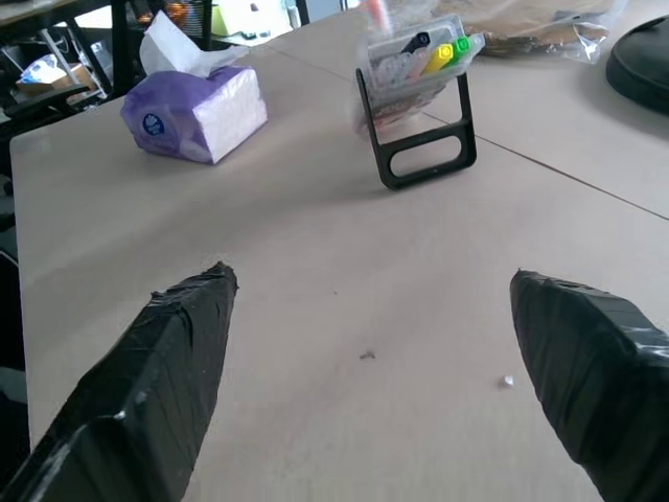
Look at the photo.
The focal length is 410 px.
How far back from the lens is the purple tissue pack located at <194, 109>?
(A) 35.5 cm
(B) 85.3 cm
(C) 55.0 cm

(A) 35.5 cm

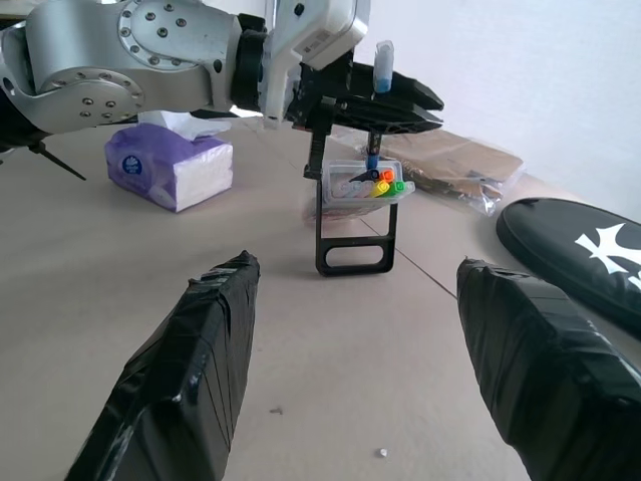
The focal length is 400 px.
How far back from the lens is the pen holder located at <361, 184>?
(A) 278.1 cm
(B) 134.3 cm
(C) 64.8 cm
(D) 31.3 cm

(D) 31.3 cm

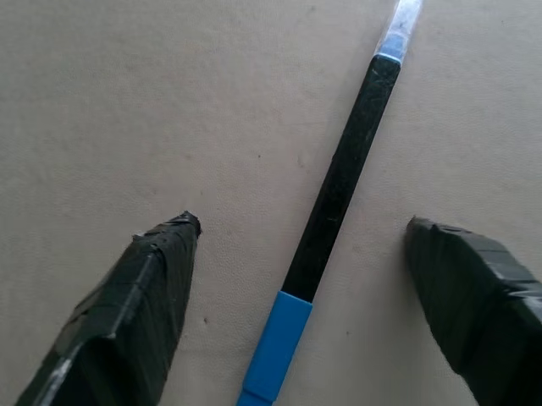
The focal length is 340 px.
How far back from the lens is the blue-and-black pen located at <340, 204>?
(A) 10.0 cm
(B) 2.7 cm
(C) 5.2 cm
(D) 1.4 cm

(A) 10.0 cm

